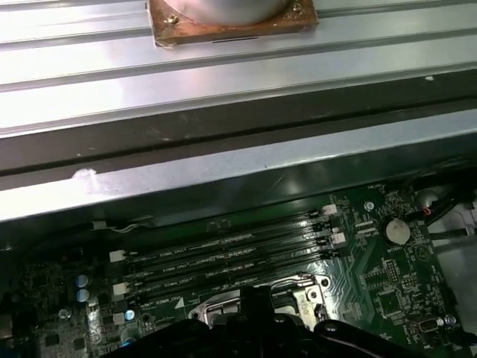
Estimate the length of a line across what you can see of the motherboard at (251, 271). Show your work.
Real span ~ 30.7 cm
Opposite edges: (19, 271), (441, 271)
Span in pixels = 441 - 19 = 422 px
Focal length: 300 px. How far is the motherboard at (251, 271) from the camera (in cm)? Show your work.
Depth = focal length * real span / span in pixels = 300 * 30.7 / 422 = 21.8 cm
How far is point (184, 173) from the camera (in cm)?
6.9
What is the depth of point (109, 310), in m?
0.20
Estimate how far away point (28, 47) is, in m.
0.25
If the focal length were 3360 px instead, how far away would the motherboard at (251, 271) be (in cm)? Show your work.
Depth = focal length * real span / span in pixels = 3360 * 30.7 / 422 = 244.4 cm
